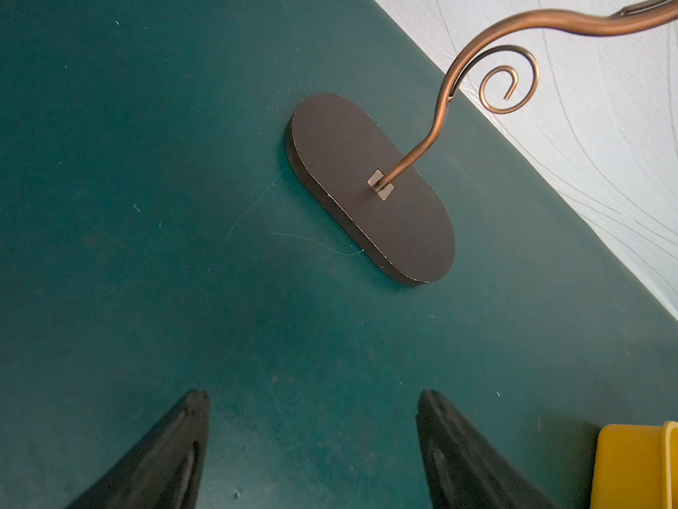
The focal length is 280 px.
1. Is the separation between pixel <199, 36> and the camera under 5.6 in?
no
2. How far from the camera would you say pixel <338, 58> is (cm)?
approximately 35 cm
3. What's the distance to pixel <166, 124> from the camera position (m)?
approximately 0.21 m
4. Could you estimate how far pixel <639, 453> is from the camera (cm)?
approximately 33 cm
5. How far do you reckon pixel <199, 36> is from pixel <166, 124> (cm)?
approximately 11 cm
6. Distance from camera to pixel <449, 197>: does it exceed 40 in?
no
